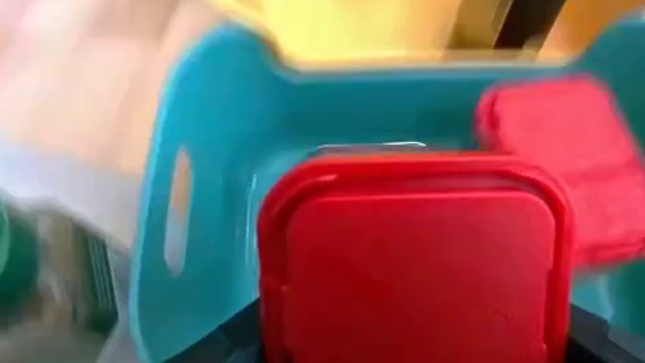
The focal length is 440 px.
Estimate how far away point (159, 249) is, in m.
0.139
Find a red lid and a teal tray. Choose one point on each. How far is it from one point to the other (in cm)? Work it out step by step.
Red lid: pixel (414, 241), depth ~ 6.2 cm
Teal tray: pixel (253, 113), depth ~ 19.8 cm
Gap in the image plane ~ 7.4 cm
Depth gap = 19.8 - 6.2 = 13.6 cm
Distance = sqrt(gap in the image plane**2 + depth gap**2) = sqrt(7.4**2 + 13.6**2) = 15.5 cm
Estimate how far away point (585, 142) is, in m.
0.143
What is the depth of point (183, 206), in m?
0.158
